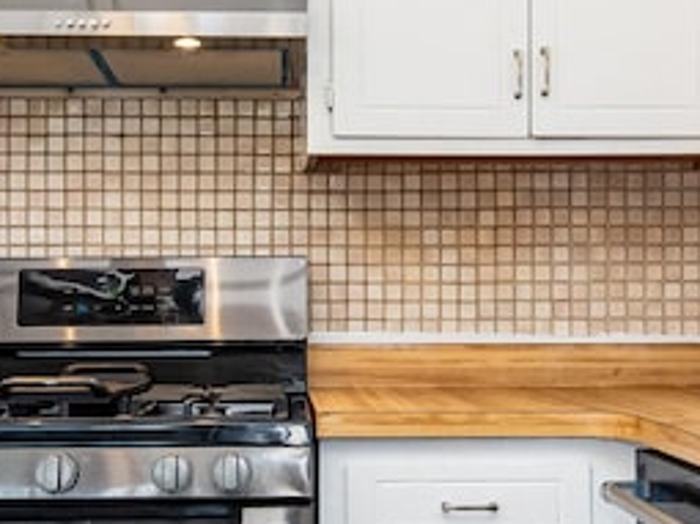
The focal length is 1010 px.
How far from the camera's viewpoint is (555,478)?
1651 mm

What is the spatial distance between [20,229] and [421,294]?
876 mm

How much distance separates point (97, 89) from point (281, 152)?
1.37ft

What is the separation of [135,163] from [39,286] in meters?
0.33

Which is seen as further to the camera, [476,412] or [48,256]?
[48,256]

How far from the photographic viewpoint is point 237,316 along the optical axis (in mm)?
2099

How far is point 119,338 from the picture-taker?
2.07 m

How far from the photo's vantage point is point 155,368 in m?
2.10

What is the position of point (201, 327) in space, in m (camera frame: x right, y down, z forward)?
(-0.31, 0.14, 2.09)

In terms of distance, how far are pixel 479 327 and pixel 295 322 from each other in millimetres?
405

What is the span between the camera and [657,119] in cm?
194

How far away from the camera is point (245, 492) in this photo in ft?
4.99

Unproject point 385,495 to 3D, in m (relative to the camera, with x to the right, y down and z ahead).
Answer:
(0.06, 0.38, 1.63)

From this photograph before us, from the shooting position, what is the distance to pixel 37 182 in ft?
7.06

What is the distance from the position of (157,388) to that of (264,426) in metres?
0.48

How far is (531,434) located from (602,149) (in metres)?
0.61

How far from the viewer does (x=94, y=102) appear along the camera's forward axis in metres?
2.17

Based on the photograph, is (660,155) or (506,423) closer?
(506,423)

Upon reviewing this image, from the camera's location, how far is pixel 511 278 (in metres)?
2.21

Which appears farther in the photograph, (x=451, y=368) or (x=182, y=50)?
(x=451, y=368)

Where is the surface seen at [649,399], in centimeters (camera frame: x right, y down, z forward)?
(56, 26, 192)
